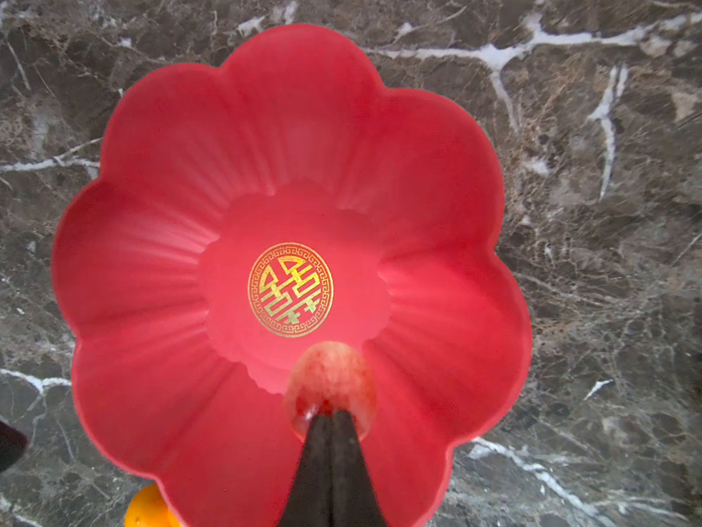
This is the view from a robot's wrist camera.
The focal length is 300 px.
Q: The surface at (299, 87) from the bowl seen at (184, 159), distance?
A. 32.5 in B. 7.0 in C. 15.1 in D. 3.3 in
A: D. 3.3 in
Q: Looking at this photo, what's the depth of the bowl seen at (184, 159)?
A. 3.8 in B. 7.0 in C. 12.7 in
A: B. 7.0 in
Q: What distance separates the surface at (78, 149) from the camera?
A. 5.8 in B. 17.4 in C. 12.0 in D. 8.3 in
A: D. 8.3 in
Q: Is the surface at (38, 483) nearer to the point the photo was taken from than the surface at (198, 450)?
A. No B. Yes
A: A. No
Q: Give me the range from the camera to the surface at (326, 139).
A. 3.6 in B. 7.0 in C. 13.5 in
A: B. 7.0 in
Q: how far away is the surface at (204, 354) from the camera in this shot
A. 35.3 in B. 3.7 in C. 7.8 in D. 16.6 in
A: C. 7.8 in
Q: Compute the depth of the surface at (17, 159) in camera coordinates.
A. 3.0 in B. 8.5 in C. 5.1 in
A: B. 8.5 in
